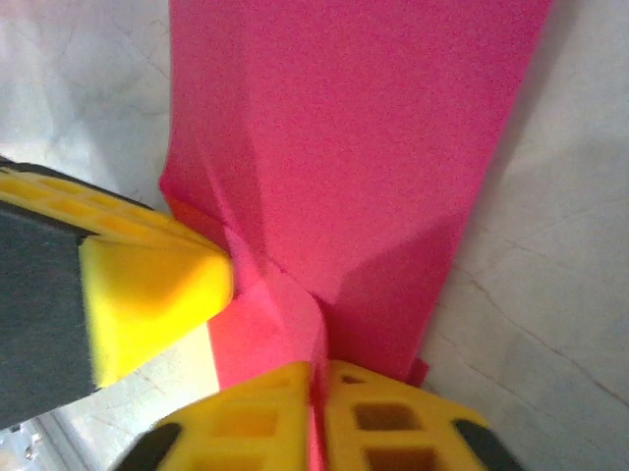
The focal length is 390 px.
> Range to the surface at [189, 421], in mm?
About 65 mm.
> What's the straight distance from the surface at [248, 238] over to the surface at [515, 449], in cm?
Close to 7.3 cm.
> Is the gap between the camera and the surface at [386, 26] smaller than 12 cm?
yes
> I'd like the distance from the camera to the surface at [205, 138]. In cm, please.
Roughly 10.7 cm from the viewpoint.
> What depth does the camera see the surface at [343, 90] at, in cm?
It's roughly 7.7 cm from the lens.
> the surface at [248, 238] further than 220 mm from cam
no
